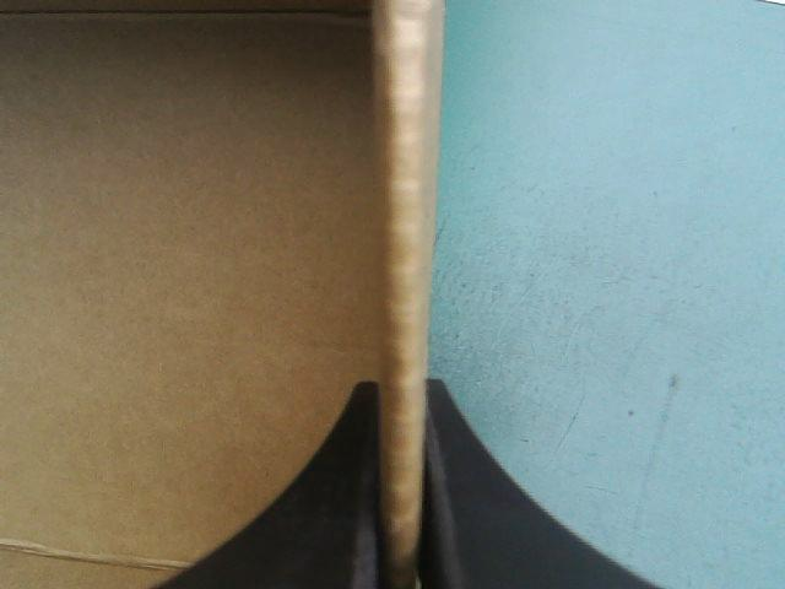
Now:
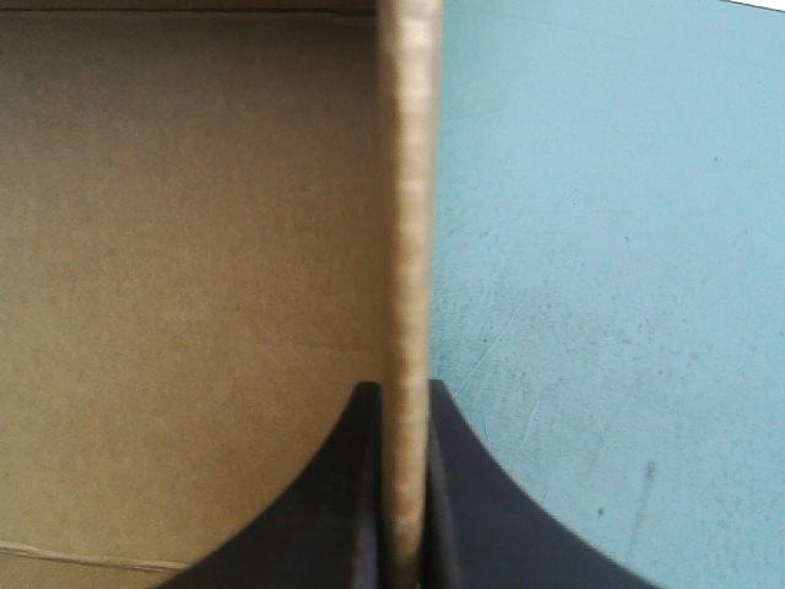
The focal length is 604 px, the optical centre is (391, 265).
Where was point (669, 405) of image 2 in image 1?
[691, 329]
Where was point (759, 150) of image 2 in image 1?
[773, 121]
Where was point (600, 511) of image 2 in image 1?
[630, 412]
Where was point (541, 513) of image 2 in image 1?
on the gripper
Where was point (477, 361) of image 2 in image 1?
[525, 292]
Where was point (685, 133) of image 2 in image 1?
[707, 107]
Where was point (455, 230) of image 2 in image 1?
[506, 186]
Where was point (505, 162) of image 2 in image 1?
[550, 131]
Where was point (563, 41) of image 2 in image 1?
[601, 31]
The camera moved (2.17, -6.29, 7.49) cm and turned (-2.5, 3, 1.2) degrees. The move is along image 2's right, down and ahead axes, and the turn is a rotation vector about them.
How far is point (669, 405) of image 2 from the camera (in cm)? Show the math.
Match in image 1: (691, 329)
Lens distortion: small
With the camera's turn undone = (691, 329) rotated by (2.5, -3, -1.2) degrees = (653, 295)
Shift in y = 295 - 405 = -110 px
Pixels from centre = 295 - 265 = 30 px
Depth = (focal length × move down - pixels from centre × move ahead) / shift = (604 × (-6.29) - 30 × 7.49) / (-110) = (-3799.16 - 224.7) / (-110) = -4023.86 / (-110) = 36.6 cm
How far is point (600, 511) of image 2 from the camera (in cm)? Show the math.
Match in image 1: (630, 412)
Lens distortion: small
With the camera's turn undone = (630, 412) rotated by (2.5, -3, -1.2) degrees = (595, 377)
Shift in y = 377 - 511 = -134 px
Pixels from centre = 377 - 265 = 112 px
Depth = (focal length × move down - pixels from centre × move ahead) / shift = (604 × (-6.29) - 112 × 7.49) / (-134) = (-3799.16 - 838.88) / (-134) = -4638.04 / (-134) = 34.6 cm
